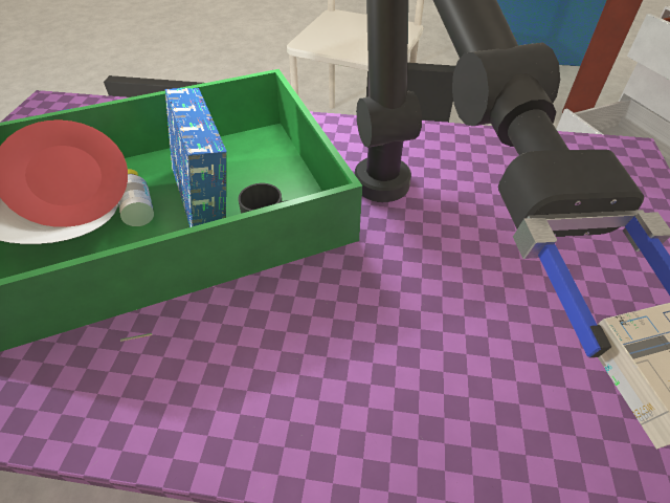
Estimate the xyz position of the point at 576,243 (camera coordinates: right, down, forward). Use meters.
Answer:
(0.406, -0.013, 0.783)

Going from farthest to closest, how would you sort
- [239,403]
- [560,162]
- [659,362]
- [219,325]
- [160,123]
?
1. [160,123]
2. [219,325]
3. [239,403]
4. [560,162]
5. [659,362]

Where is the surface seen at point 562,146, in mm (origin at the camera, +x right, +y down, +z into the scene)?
(216, -100, 442)

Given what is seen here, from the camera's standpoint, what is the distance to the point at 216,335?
66.1 cm

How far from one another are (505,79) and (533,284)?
35.5 centimetres

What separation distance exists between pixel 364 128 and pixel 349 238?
0.604ft

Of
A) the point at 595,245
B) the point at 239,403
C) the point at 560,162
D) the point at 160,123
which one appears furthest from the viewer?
the point at 160,123

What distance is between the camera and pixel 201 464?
0.544m

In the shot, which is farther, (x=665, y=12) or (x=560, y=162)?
(x=665, y=12)

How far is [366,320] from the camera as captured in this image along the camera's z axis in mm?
680

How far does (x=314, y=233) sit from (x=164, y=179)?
0.353 metres

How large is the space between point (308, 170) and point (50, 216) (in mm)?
446

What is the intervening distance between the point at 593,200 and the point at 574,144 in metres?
0.671

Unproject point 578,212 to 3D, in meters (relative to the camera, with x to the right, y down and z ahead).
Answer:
(0.213, -0.034, 0.407)

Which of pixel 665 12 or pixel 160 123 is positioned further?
pixel 665 12

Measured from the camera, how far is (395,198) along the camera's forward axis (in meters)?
0.846

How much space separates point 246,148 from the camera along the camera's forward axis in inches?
37.81

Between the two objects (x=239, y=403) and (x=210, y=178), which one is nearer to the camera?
(x=239, y=403)

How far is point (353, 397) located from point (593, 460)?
0.290m

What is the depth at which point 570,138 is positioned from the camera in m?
0.990

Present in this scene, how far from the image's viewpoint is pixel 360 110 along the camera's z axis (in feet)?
2.536

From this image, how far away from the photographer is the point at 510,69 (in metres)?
0.490

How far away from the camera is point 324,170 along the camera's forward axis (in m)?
0.821
